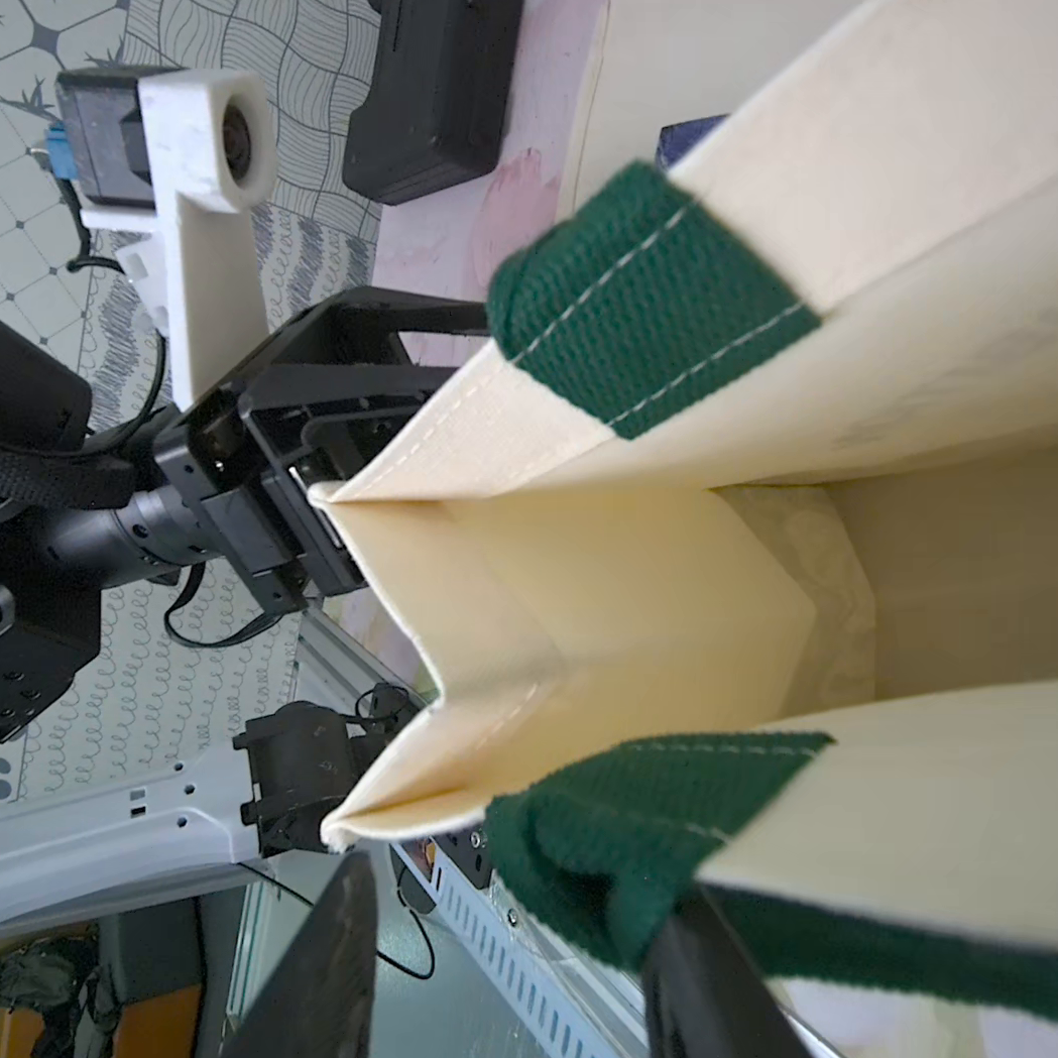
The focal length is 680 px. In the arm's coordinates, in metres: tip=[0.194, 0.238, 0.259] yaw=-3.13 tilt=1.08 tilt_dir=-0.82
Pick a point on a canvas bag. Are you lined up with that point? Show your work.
Canvas bag: at (1008, 169)
Where the gripper would land if it went straight down: (1046, 764)
Gap right in the image ≈ 0.069 m (as if seen from straight overhead; perspective puts the point's pixel left of the landing spot)
Gap up in the image ≈ 0.068 m
Image right, in the arm's axes = (cos(yaw), sin(yaw)) = (cos(-3.13), sin(-3.13)) = (-1.000, -0.012)
Image up, in the arm's axes = (-sin(yaw), cos(yaw)) = (0.012, -1.000)
Move = gap right × image right + gap up × image up = 0.069 × (-1.000, -0.012) + 0.068 × (0.012, -1.000) = (-0.068, -0.069) m
Target = tip + move = (0.194, 0.238) + (-0.068, -0.069) = (0.126, 0.169) m
Length of the move = √((-0.068)² + (-0.069)²) = 0.097 m
Lined up (within 0.02 m)? 0.097 ≥ 0.02, so no
